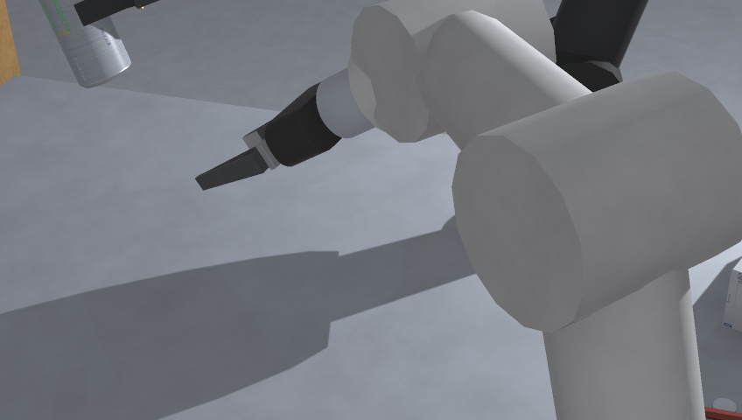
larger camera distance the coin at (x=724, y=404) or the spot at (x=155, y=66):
the spot at (x=155, y=66)
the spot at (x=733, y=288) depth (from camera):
1.04 meters
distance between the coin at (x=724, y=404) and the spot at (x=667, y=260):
0.44 meters
